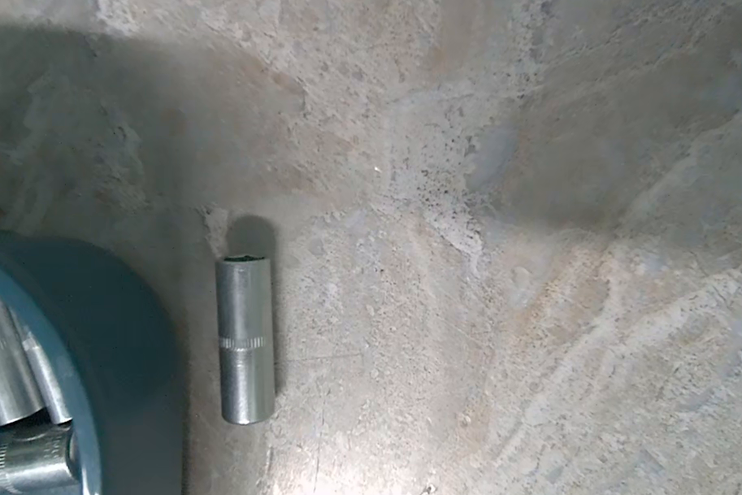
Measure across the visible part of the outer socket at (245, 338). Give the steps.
Real size ~ 5.0 cm
Edges: (243, 257), (248, 423)
Size in the image = sqrt((248 - 243)**2 + (423 - 257)**2) = 166 px
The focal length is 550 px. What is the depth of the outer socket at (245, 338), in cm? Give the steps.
Depth = focal length * real size / size in the image = 550 * 5.0 / 166 = 16.6 cm
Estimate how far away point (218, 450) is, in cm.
18.4
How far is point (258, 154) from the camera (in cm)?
16.9
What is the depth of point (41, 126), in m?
0.176
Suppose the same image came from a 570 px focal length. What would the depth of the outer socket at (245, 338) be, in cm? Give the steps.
Depth = focal length * real size / size in the image = 570 * 5.0 / 166 = 17.2 cm
